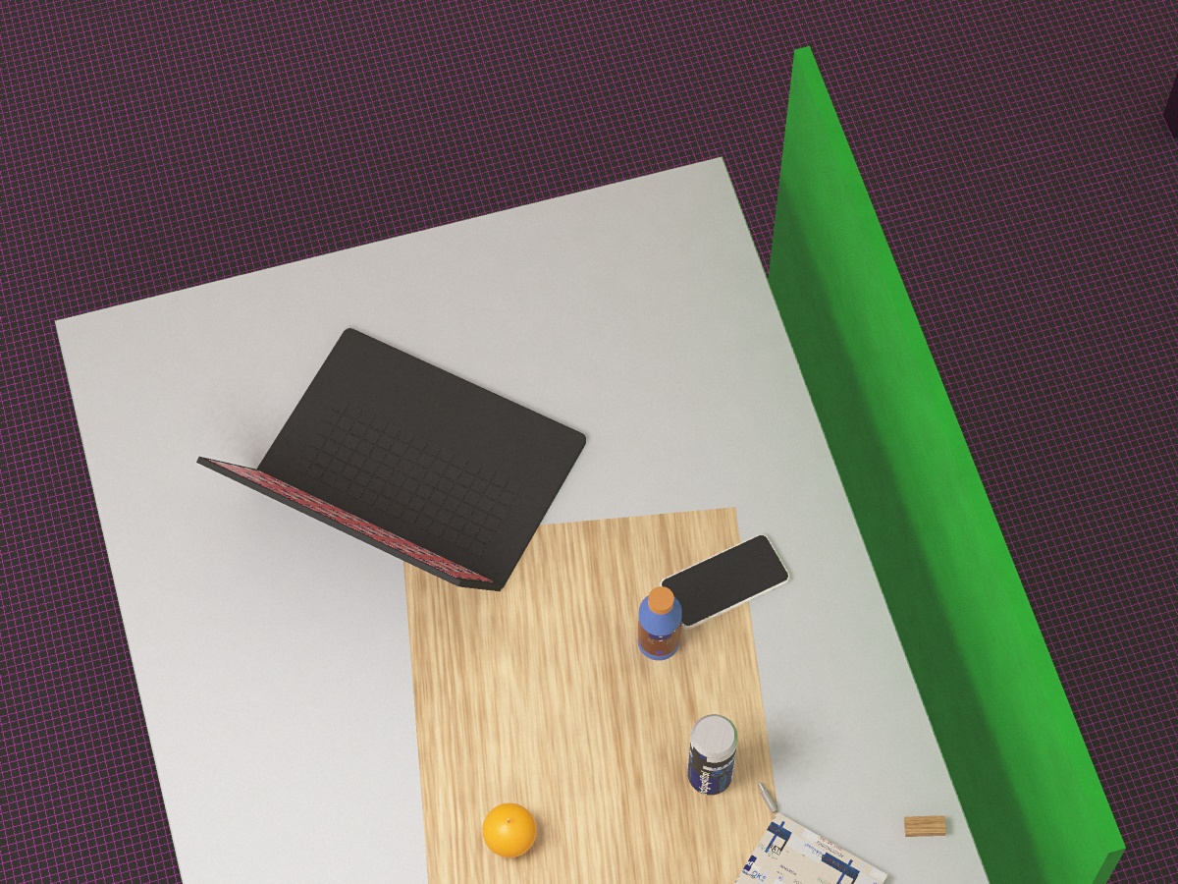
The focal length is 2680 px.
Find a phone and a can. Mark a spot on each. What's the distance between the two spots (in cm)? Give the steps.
Phone: pixel (726, 580), depth ~ 325.8 cm
Can: pixel (712, 754), depth ~ 302.6 cm
Gap in the image plane ~ 18.6 cm
Depth gap = 325.8 - 302.6 = 23.2 cm
Distance = sqrt(gap in the image plane**2 + depth gap**2) = sqrt(18.6**2 + 23.2**2) = 29.7 cm
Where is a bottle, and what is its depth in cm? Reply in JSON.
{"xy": [660, 624], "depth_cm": 313.3}
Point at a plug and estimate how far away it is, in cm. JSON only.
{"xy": [768, 799], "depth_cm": 313.1}
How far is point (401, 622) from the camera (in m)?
3.244
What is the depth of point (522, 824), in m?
3.070
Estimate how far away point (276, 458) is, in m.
3.330
